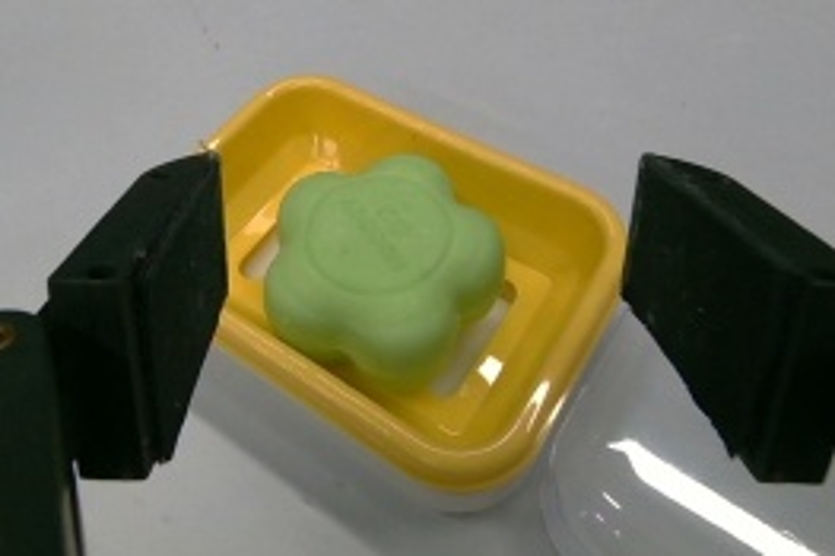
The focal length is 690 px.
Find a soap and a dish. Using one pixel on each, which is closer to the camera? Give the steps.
Soap: at (385, 258), depth ≈ 17.7 cm
Dish: at (560, 227), depth ≈ 20.4 cm
Depths: 17.7 < 20.4
Closer: soap
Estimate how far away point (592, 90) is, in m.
0.28
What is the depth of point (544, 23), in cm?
30.4
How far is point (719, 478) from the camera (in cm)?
17.8
